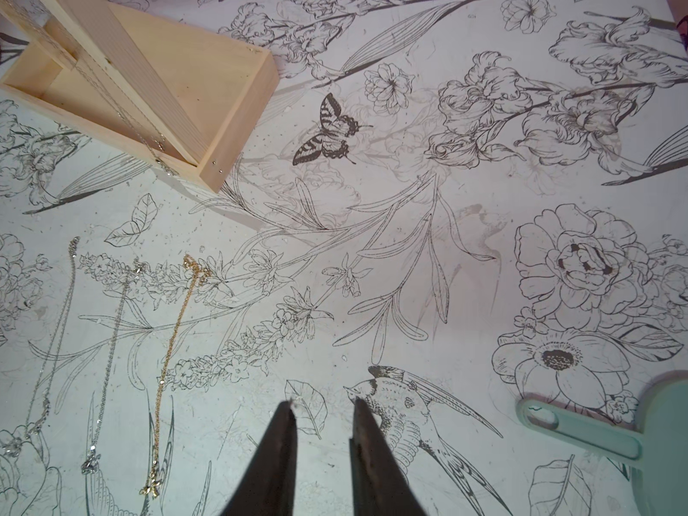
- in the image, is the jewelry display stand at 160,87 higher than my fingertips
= yes
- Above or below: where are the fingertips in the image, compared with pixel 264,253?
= below
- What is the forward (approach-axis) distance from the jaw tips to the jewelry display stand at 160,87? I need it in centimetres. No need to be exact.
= 19
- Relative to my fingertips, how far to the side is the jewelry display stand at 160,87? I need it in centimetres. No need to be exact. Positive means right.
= -12
